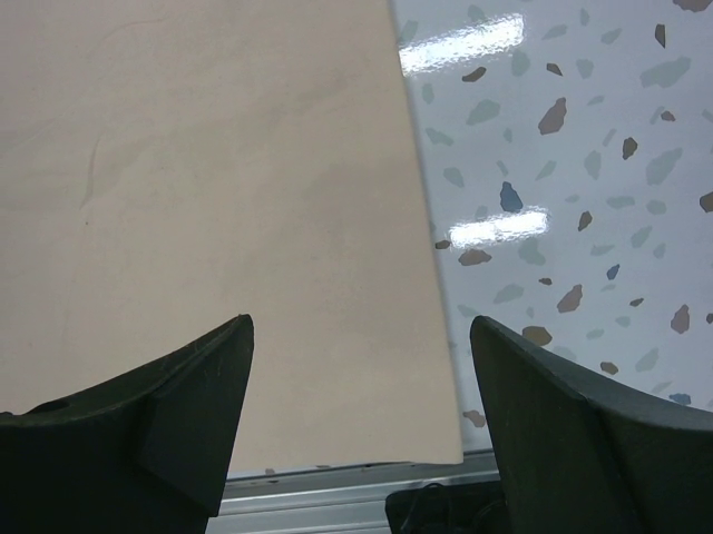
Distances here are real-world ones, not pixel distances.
- Measure how far the spot at pixel (412, 120) and the spot at pixel (82, 402) are from each other.
- about 23.7cm
- How far is the spot at pixel (468, 377) beyond the spot at pixel (661, 195) as seen from the camera?
- about 5.4cm
- The spot at pixel (611, 282) and the spot at pixel (196, 246): distance?
- about 28.4cm
- What distance separates the spot at pixel (196, 246) from the camera?
- about 30.8cm
